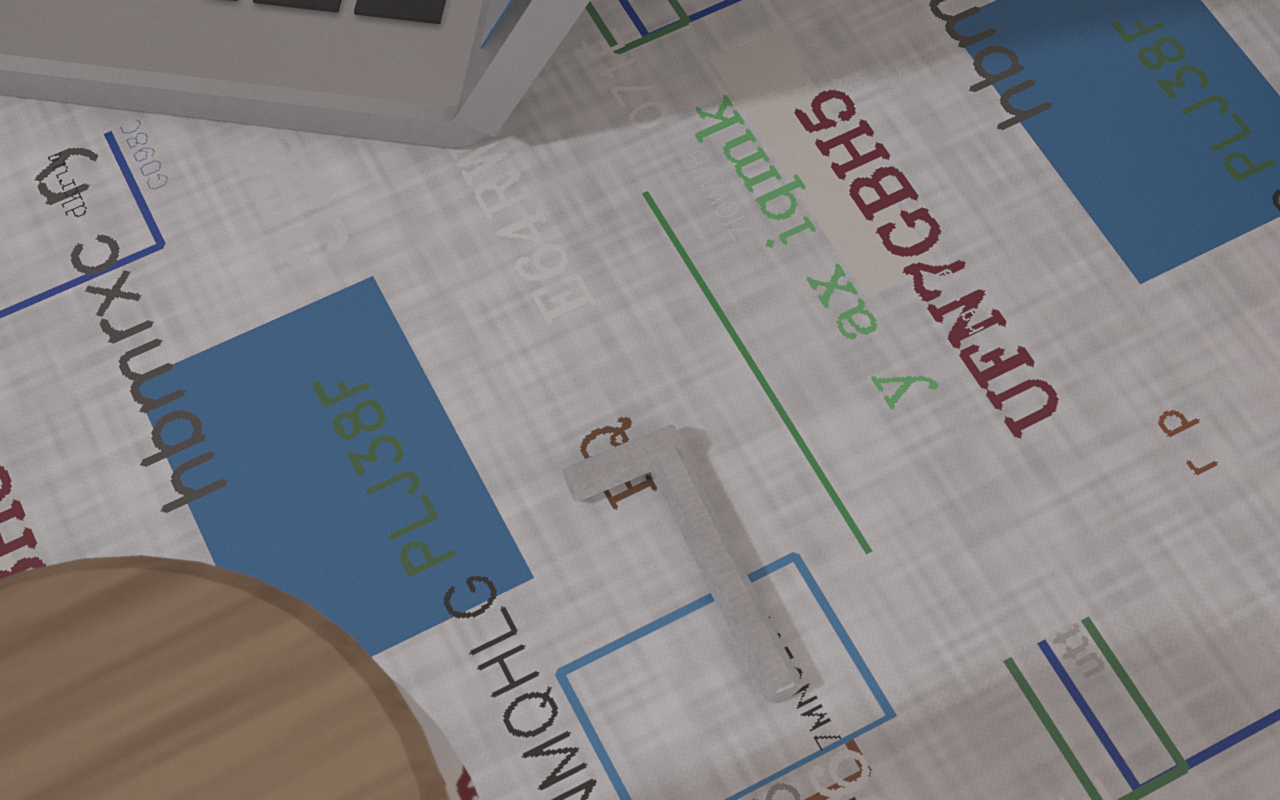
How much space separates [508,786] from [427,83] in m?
0.127

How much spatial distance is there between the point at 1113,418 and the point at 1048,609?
3.7 centimetres

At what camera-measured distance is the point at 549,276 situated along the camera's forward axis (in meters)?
0.347

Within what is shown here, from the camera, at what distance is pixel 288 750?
158mm

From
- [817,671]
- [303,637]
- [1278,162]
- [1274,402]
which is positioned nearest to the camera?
[303,637]

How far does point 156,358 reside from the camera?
0.340 metres

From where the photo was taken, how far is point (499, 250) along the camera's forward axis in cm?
34.9

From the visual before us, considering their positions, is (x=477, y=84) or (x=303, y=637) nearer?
(x=303, y=637)

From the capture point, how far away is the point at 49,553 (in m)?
0.324

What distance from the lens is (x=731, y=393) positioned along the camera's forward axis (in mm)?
335

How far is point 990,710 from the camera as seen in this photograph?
309 millimetres

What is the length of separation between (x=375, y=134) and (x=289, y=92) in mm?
17

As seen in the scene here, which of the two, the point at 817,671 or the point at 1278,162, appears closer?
the point at 817,671

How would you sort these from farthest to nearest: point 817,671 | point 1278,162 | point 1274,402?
point 1278,162
point 1274,402
point 817,671

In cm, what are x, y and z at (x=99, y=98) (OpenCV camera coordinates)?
(-9.9, -5.5, 36.0)

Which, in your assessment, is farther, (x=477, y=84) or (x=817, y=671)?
(x=477, y=84)

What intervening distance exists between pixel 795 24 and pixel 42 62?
13.9 centimetres

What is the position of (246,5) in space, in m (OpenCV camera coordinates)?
(-0.072, -0.072, 0.360)

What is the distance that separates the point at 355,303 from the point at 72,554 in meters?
0.064

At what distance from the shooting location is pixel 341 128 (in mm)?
357

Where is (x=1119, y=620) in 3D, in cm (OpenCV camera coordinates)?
(7.7, 3.6, 31.6)

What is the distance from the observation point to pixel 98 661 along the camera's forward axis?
0.162 meters

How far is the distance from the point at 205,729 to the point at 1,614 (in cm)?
2.1
